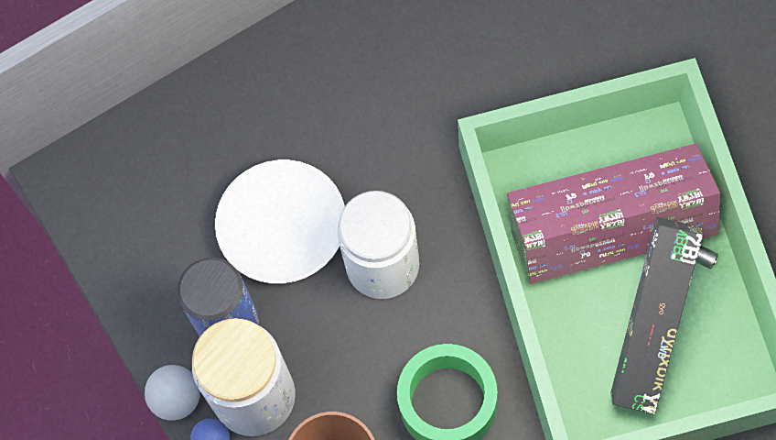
Question: What's the depth to the ball at (172, 392)?
Answer: 1.62 m

Question: Judge whether the bowl at (279, 221) lies more than 3.3 m away from the camera. (yes/no)
Answer: no

Question: Depth estimate for the box at (610, 212), please.
Answer: 1.62 m

Question: depth check: the spot at pixel (11, 298) beyond the spot at pixel (317, 159)? (yes/no)
Answer: yes

Question: Give the depth of the spot at pixel (308, 388) relative to the camera.
Answer: 1.67 m

Question: what is distance of the spot at pixel (502, 203) to the camera
Answer: 1.72 m

Question: For this image, determine the depth of the spot at pixel (184, 259).
Answer: 1.73 m

Question: Give the 3D distance separating the box at (610, 212) and the bowl at (279, 221).
Answer: 0.36 m

